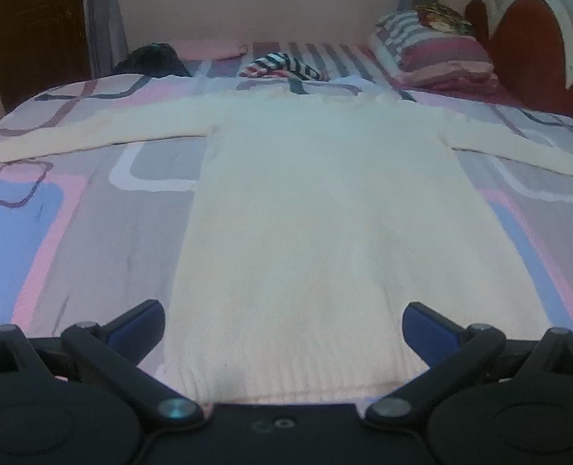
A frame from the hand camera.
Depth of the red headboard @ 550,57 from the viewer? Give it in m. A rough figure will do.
Estimated at 1.16 m.
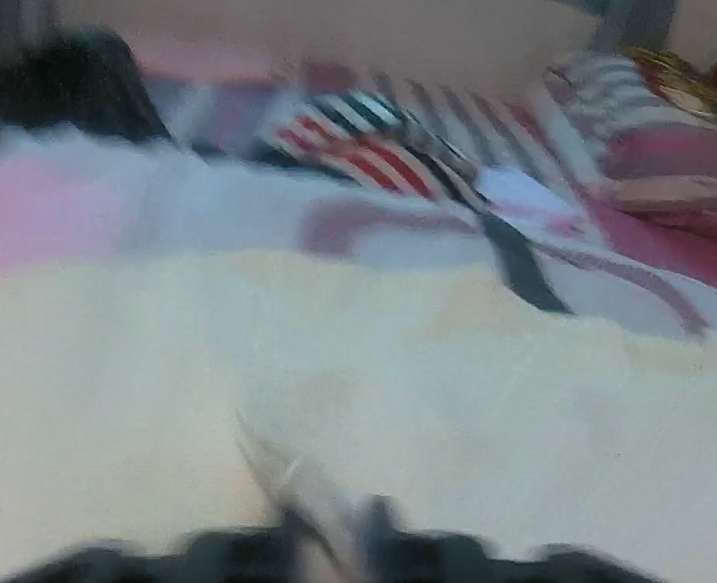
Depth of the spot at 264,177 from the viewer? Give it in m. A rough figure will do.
Estimated at 0.32 m.
